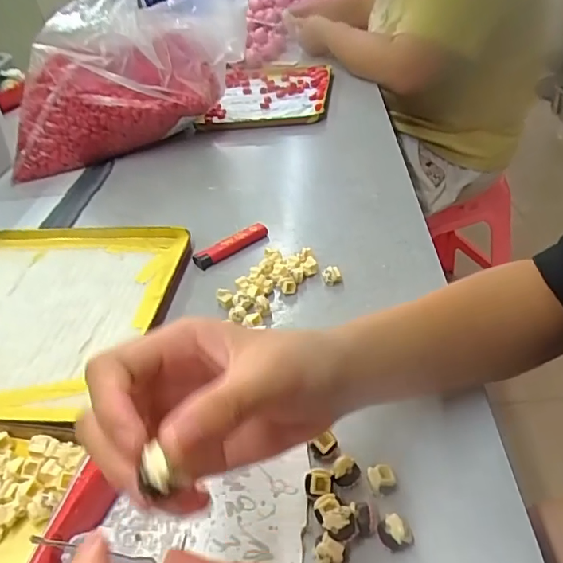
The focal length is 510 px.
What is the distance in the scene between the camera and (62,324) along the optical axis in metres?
0.435

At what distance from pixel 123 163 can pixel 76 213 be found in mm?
101

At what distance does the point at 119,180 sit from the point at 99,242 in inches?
5.85

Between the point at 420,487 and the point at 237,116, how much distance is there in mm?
635

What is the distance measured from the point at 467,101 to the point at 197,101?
0.613m

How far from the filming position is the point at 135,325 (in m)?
0.424

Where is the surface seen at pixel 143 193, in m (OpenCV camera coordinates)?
(-0.169, -0.108, 0.620)

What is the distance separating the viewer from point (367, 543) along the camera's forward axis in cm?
27.1

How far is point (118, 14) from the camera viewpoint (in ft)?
1.871

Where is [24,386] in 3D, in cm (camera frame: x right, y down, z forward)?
(-19.3, 7.9, 38.5)

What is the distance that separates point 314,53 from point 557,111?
1.812m

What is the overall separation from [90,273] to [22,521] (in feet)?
0.792

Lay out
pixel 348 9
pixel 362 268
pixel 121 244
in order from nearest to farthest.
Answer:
pixel 362 268 < pixel 121 244 < pixel 348 9

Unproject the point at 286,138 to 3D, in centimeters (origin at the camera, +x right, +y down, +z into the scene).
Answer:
(0.7, -19.8, 70.1)

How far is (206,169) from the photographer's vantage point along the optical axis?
2.072 ft

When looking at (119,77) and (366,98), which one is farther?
(366,98)

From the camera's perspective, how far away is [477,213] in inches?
43.07

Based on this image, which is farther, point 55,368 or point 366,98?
point 366,98

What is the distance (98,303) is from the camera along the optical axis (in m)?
0.455

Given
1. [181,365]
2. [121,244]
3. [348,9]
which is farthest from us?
[348,9]

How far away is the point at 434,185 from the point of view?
962mm

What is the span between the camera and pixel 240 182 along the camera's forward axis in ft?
1.960

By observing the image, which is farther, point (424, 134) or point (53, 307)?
point (424, 134)
